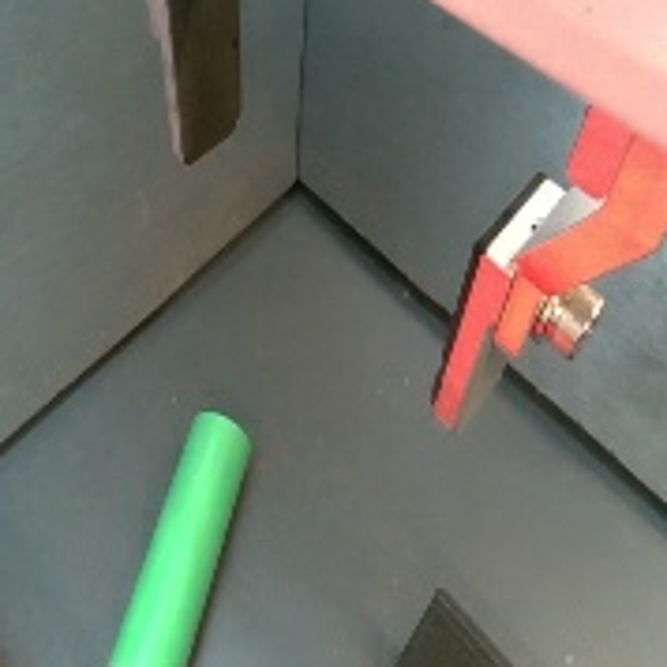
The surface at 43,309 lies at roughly 31 cm from the camera.
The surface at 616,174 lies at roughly 9 cm from the camera.
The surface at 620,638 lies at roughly 28 cm from the camera.
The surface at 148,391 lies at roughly 33 cm from the camera.
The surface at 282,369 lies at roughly 34 cm from the camera.
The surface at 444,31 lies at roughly 37 cm from the camera.
